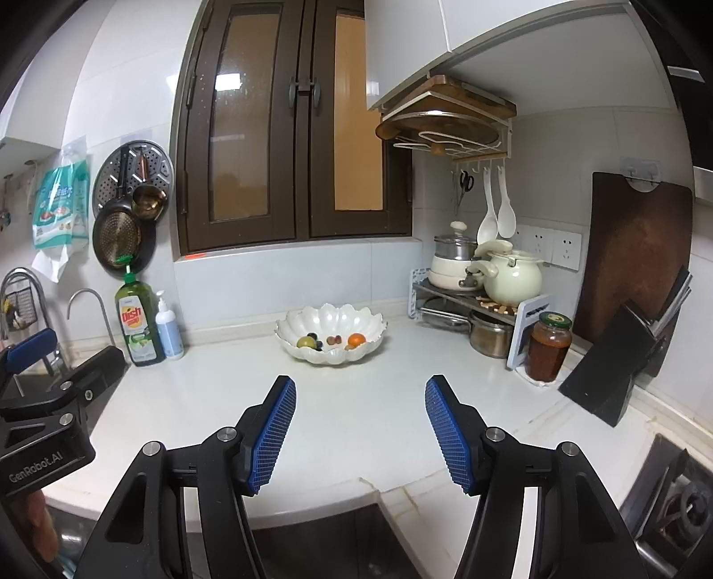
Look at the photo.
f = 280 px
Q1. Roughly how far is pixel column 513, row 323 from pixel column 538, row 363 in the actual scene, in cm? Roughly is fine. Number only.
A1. 11

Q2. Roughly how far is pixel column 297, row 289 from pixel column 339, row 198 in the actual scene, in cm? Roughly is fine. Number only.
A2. 32

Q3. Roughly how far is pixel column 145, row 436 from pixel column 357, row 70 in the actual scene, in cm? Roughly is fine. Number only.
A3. 116

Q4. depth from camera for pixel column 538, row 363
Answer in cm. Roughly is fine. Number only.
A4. 51

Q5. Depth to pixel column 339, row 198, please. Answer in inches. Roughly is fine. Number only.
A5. 32

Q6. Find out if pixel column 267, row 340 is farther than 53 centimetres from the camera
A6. yes

